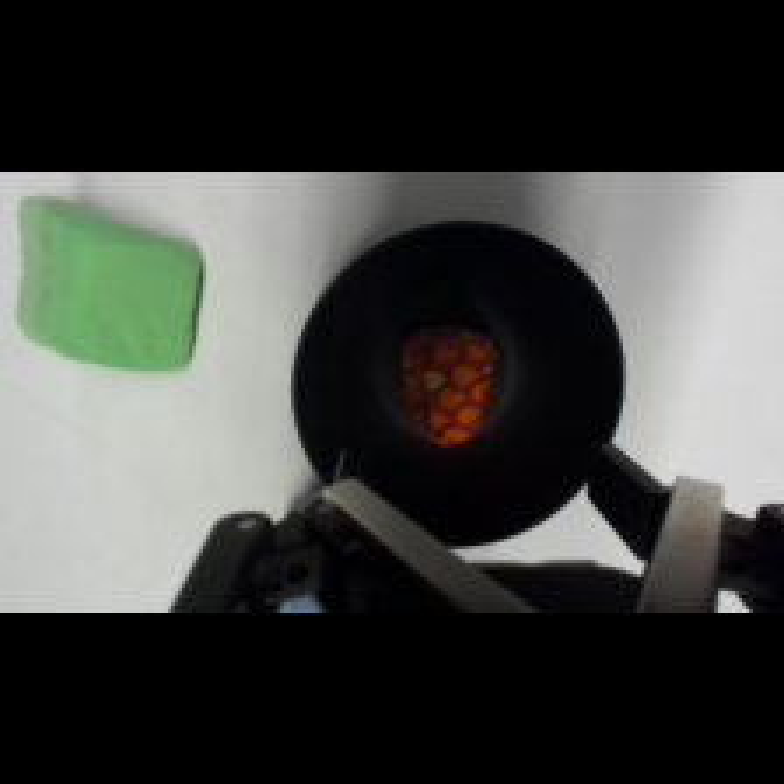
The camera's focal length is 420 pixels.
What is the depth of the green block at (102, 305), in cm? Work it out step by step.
Physical size ≈ 7.4 cm
Endpoints: (93, 361), (116, 223)
Apparent size = sqrt((116 - 93)^2 + (361 - 223)^2) = 140 px
Distance = focal length * physical size / apparent size = 420 * 7.4 / 140 = 22.2 cm
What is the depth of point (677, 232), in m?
0.270
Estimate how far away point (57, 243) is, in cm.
20.8
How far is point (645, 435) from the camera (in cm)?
30.2
